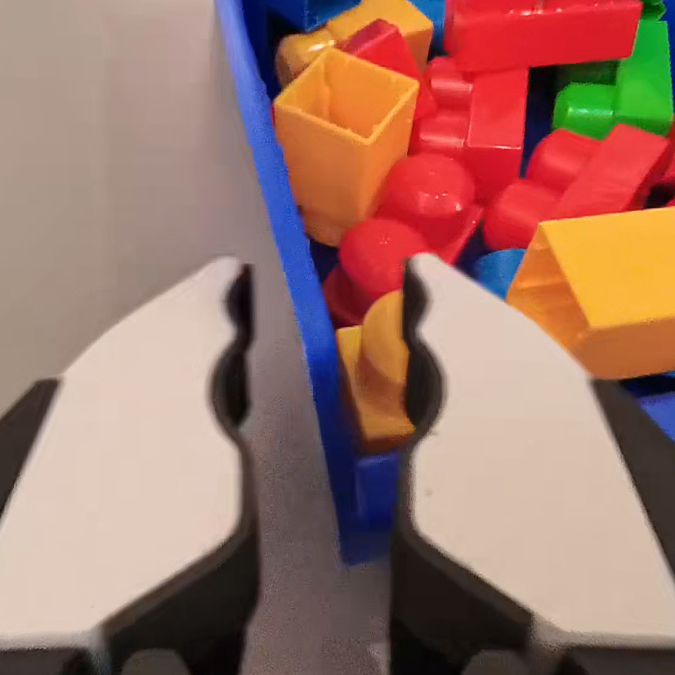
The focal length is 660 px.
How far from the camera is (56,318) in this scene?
21.2 cm

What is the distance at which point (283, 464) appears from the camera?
0.19 m

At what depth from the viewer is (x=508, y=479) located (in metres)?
0.08

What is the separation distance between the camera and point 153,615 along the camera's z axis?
65 millimetres

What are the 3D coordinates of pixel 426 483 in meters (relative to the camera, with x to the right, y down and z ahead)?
(0.010, 0.017, 0.078)

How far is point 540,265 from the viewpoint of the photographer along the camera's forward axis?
0.537 ft

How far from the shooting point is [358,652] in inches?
6.54

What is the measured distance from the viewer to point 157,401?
0.09 m

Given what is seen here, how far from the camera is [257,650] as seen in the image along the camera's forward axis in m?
0.17

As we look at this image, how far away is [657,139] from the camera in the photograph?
0.722ft
